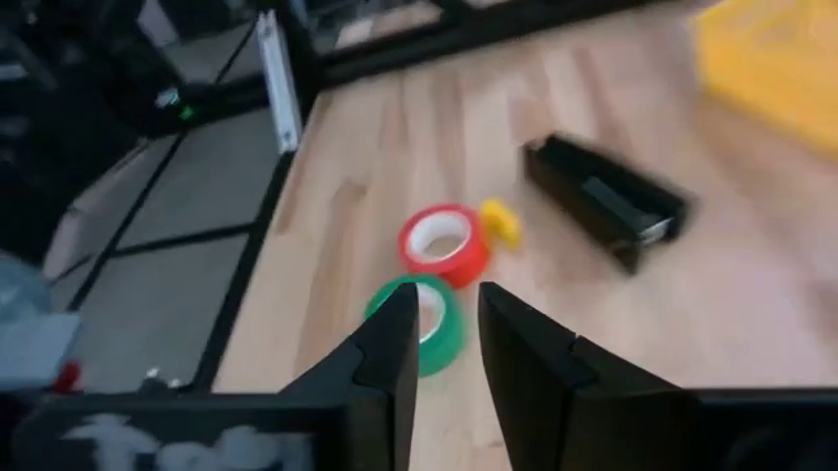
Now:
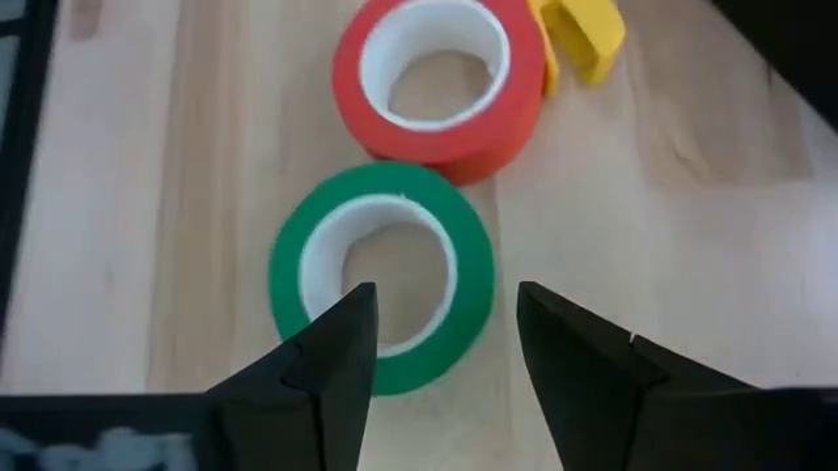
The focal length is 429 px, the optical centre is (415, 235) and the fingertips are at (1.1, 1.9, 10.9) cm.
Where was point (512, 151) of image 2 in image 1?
[476, 271]
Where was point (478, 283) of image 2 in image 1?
[458, 328]
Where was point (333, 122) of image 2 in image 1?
[396, 264]
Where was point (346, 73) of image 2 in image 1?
[404, 241]
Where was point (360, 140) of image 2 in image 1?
[407, 265]
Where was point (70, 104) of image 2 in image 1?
[270, 261]
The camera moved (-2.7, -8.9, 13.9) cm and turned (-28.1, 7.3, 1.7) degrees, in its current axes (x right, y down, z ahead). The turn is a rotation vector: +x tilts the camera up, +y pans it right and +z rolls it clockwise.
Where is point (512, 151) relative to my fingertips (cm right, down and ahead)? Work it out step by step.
Same point in image 1: (476, 271)
Lens distortion: small
Without the rotation = (476, 271) rotated by (28.1, -7.3, -1.7) degrees = (420, 50)
Shift in y = 50 - 151 = -101 px
Pixels from centre = 50 - 235 = -185 px
Depth = (focal length × move down - pixels from centre × move ahead) / shift = (429 × (-8.9) - (-185) × 13.9) / (-101) = (-3818.1 - (-2571.5)) / (-101) = -1246.6 / (-101) = 12.3 cm
Right of the camera = (x - centre x) × depth / focal length = (512 - 415) × 12.3 / 429 = 2.8 cm
Down from the camera = (y - centre y) × depth / focal length = (151 - 235) × 12.3 / 429 = -2.4 cm
From the fingertips = (right, down, depth) - fingertips = (2.8, -2.4, 12.3) - (1.1, 1.9, 10.9) = (1.7, -4.3, 1.4) cm
Between the fingers? no
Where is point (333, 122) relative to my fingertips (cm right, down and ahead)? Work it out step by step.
Same point in image 1: (396, 264)
Lens distortion: small
Without the rotation = (396, 264) rotated by (28.1, -7.3, -1.7) degrees = (333, 42)
Shift in y = 42 - 122 = -80 px
Pixels from centre = 42 - 235 = -193 px
Depth = (focal length × move down - pixels from centre × move ahead) / shift = (429 × (-8.9) - (-193) × 13.9) / (-80) = (-3818.1 - (-2682.7)) / (-80) = -1135.4 / (-80) = 14.2 cm
Right of the camera = (x - centre x) × depth / focal length = (333 - 415) × 14.2 / 429 = -2.7 cm
Down from the camera = (y - centre y) × depth / focal length = (122 - 235) × 14.2 / 429 = -3.7 cm
From the fingertips = (right, down, depth) - fingertips = (-2.7, -3.7, 14.2) - (1.1, 1.9, 10.9) = (-3.8, -5.6, 3.3) cm
Between the fingers? no
